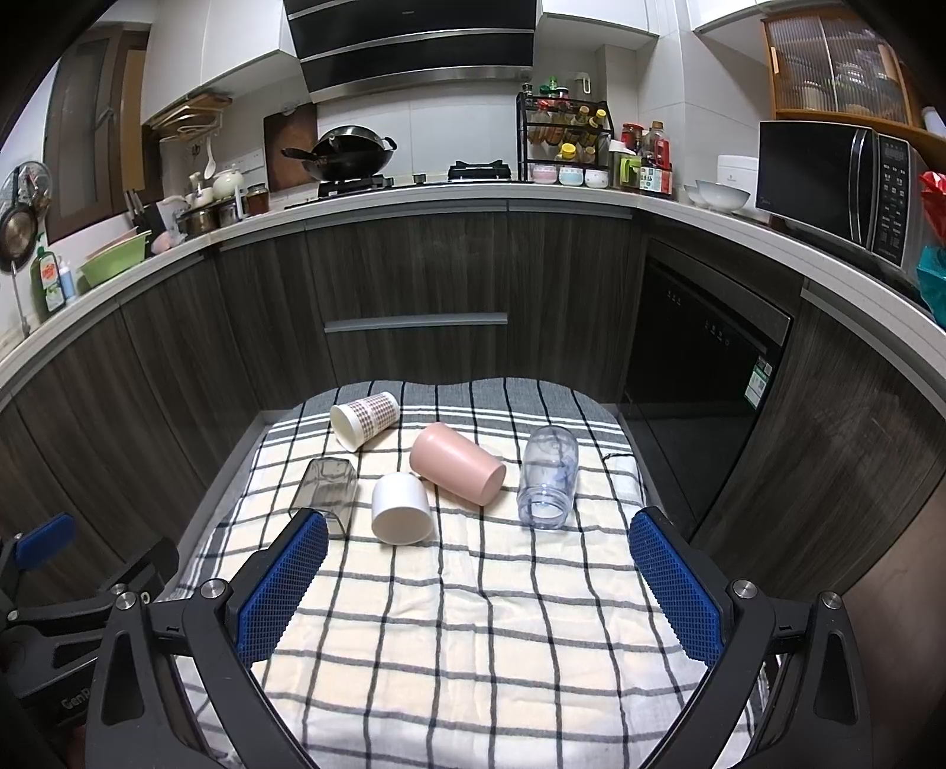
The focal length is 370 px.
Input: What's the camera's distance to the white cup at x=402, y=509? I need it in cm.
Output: It's 36.7cm away.
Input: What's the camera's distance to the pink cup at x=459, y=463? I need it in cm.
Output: It's 42.9cm away.
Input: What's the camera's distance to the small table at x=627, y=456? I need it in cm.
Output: It's 50.3cm away.
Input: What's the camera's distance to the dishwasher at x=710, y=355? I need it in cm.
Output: It's 64.9cm away.
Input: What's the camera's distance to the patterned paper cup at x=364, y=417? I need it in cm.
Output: It's 51.2cm away.
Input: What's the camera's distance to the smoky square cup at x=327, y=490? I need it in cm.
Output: It's 43.6cm away.
